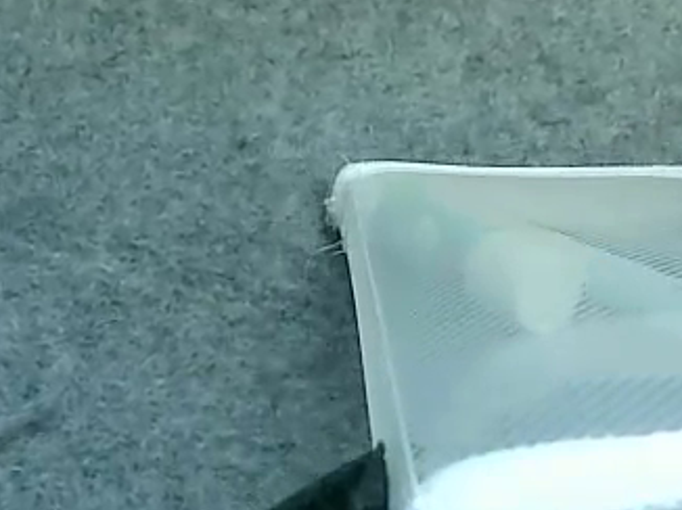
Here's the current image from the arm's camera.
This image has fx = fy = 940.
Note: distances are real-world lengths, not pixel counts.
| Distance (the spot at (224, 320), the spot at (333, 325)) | 3 centimeters |
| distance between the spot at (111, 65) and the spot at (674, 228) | 18 centimeters |
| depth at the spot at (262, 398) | 29 centimeters |
